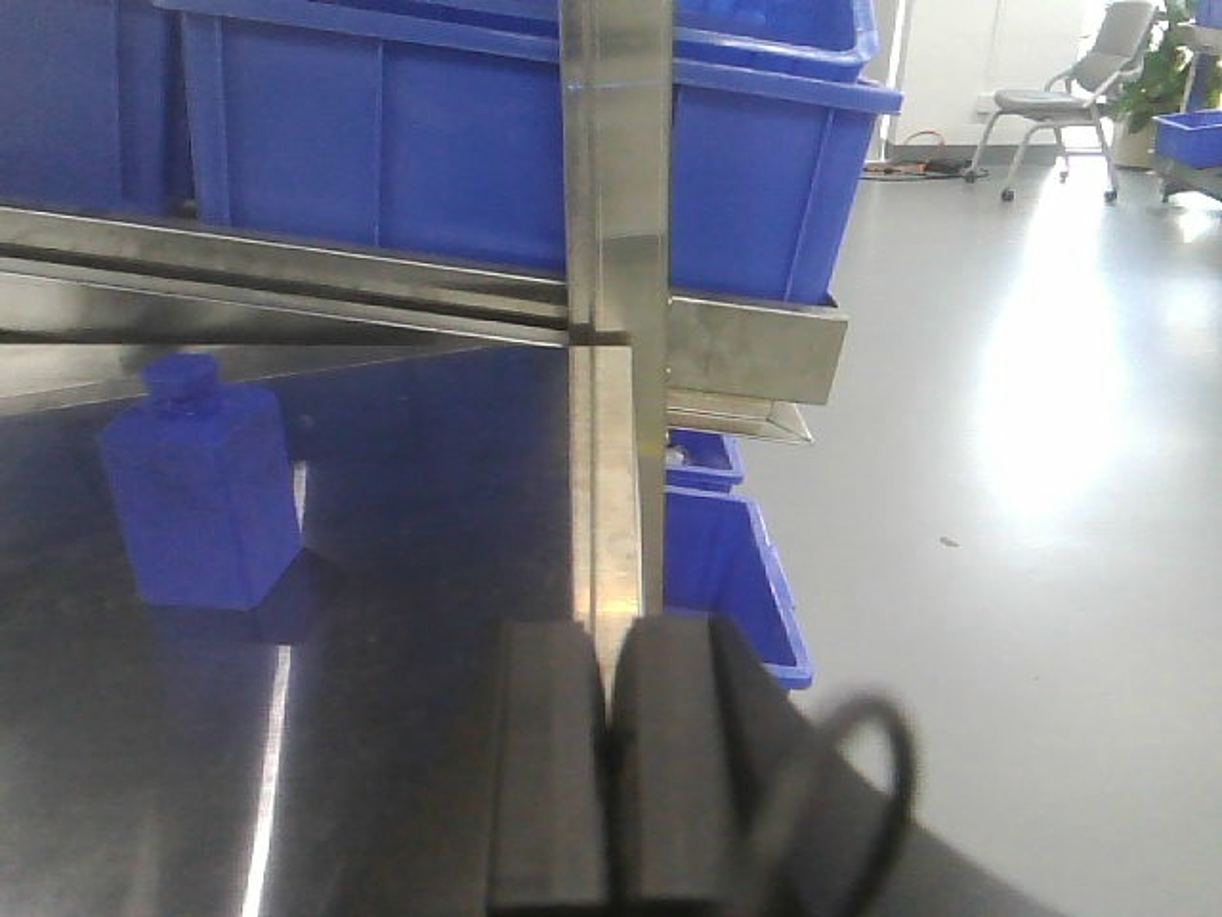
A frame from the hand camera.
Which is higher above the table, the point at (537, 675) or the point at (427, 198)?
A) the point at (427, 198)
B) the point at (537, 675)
B
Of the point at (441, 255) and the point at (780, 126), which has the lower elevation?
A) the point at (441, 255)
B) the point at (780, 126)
A
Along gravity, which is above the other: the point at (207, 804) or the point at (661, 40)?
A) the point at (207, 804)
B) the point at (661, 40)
B
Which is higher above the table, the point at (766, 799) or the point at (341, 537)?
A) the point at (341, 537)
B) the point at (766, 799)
B
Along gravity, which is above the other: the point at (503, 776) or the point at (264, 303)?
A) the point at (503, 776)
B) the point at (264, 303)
A
